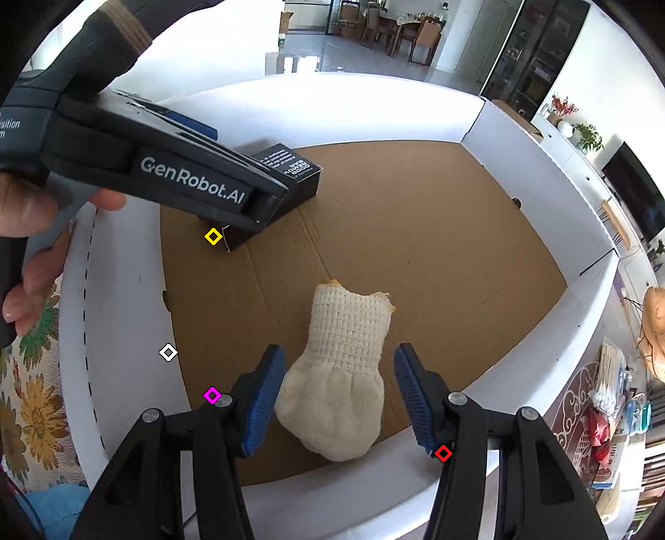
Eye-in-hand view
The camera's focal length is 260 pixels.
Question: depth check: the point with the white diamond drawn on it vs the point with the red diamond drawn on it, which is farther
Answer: point with the white diamond drawn on it

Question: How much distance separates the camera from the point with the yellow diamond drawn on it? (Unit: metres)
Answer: 0.198

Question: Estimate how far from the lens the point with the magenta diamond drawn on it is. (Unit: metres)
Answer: 0.145

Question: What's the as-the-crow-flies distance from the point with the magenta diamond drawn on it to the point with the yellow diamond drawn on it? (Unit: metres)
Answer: 0.129

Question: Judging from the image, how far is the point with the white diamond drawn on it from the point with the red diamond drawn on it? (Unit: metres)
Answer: 0.167

